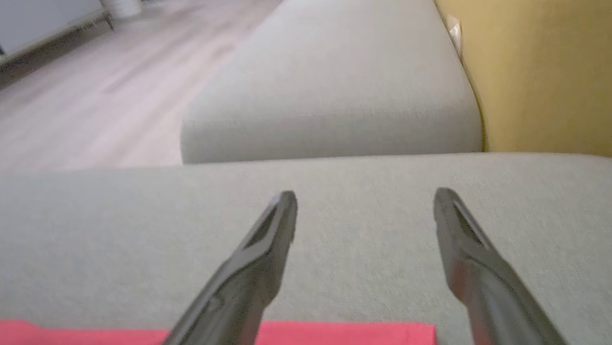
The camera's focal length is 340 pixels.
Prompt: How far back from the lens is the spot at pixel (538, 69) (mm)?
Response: Approx. 413 mm

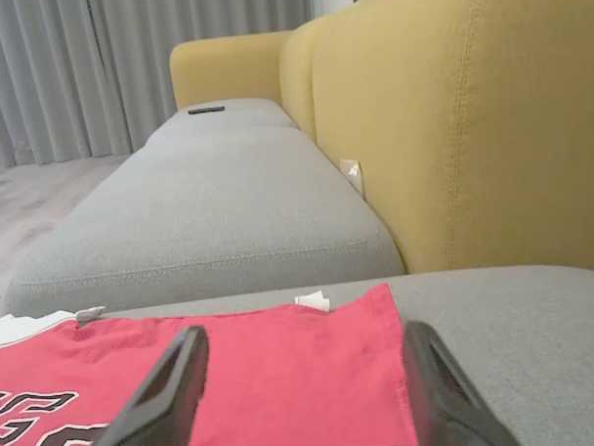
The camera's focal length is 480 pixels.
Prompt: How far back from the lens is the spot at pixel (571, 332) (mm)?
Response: Approx. 338 mm

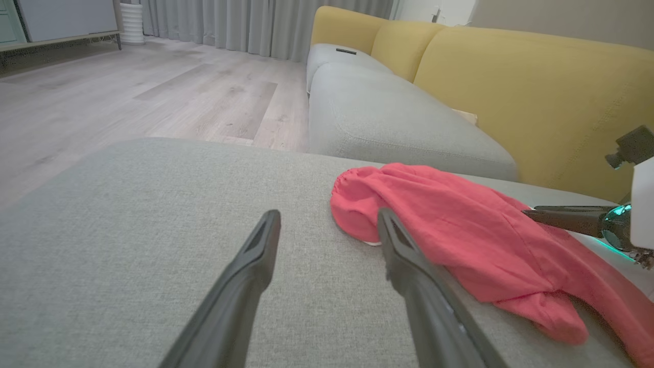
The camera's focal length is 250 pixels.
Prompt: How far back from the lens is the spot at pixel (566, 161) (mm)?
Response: Approx. 631 mm

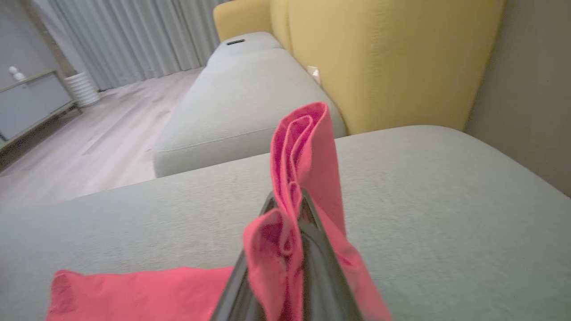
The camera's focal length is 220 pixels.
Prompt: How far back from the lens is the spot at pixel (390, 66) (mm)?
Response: Approx. 465 mm

